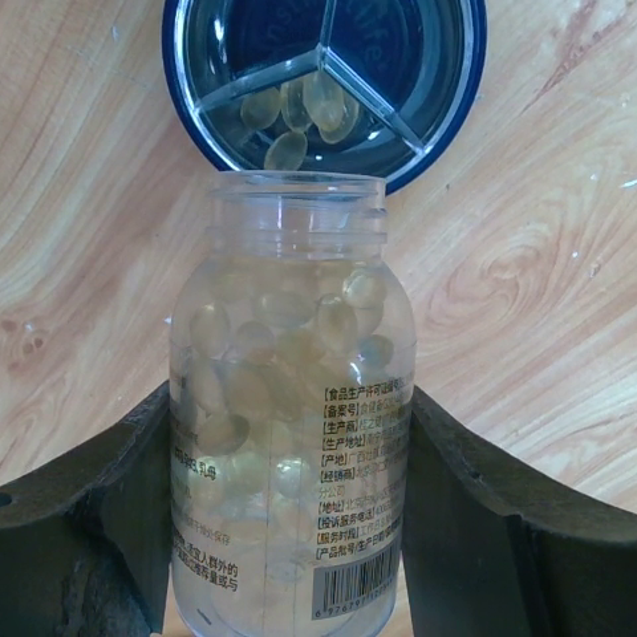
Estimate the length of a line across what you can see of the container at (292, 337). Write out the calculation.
True size ≈ 4.4 cm
Opposite edges: (172, 402), (407, 407)
Size in the image = sqrt((407 - 172)^2 + (407 - 402)^2) = 235 px
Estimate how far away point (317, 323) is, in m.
0.096
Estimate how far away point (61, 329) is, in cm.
20.1
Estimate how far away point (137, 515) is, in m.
0.093
